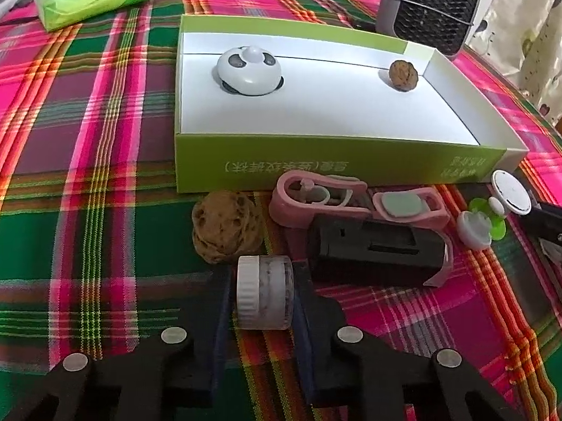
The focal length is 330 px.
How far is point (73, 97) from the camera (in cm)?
19.1
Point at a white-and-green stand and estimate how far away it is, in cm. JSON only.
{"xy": [490, 219], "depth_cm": 15.7}
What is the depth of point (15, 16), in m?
0.293
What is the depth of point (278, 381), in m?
0.105
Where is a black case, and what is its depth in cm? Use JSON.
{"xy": [376, 251], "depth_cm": 12.5}
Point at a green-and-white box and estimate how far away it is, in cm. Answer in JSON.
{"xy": [334, 161], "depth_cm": 14.9}
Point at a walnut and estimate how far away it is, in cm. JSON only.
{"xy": [226, 225], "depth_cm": 12.2}
